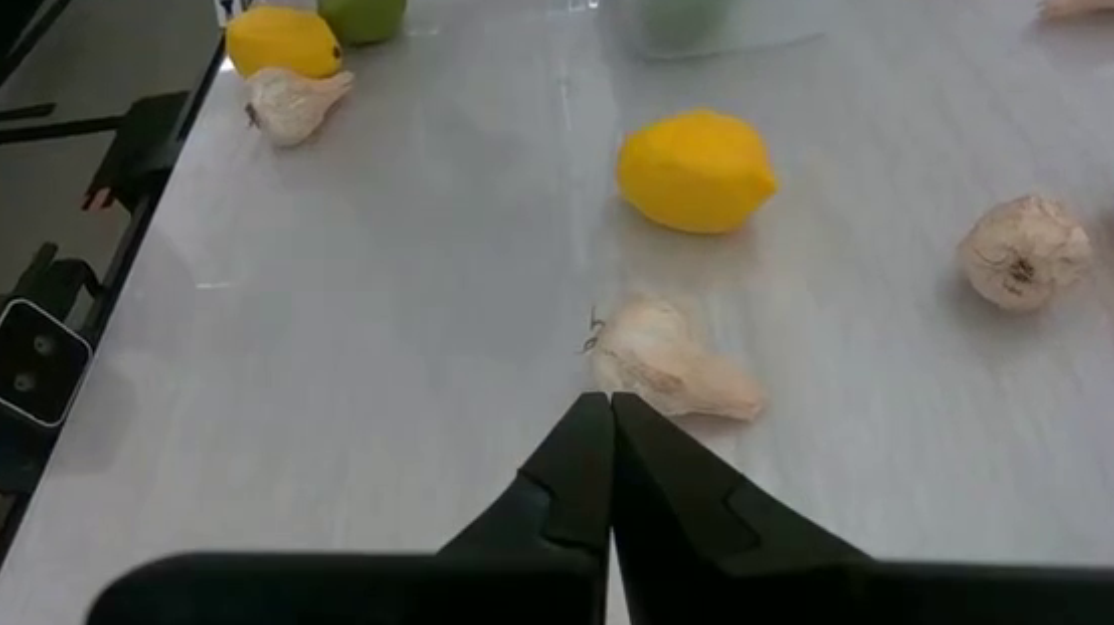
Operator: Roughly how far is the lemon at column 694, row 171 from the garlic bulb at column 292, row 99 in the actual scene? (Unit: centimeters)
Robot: 21.9 cm.
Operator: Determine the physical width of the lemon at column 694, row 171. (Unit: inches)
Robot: 2.4 in.
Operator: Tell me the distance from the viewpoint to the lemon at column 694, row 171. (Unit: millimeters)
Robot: 268 mm.
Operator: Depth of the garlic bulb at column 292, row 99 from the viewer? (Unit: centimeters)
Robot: 34.7 cm.
